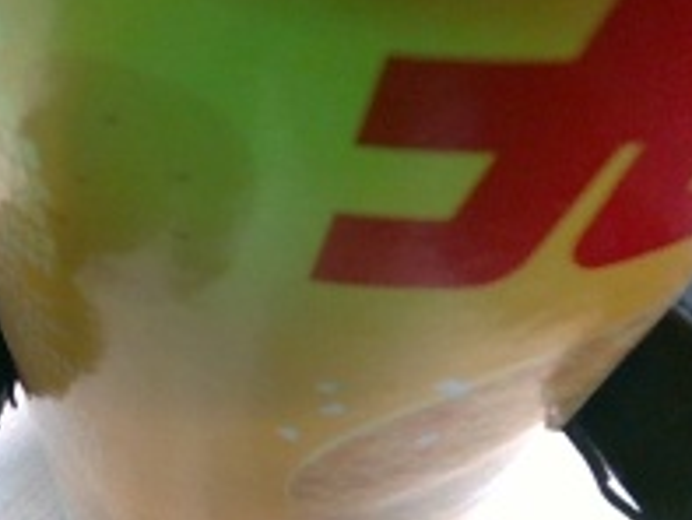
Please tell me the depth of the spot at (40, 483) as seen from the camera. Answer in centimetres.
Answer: 15.5 cm.
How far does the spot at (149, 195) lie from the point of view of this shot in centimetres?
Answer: 4.4 cm.
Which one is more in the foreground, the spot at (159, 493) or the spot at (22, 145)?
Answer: The spot at (22, 145).
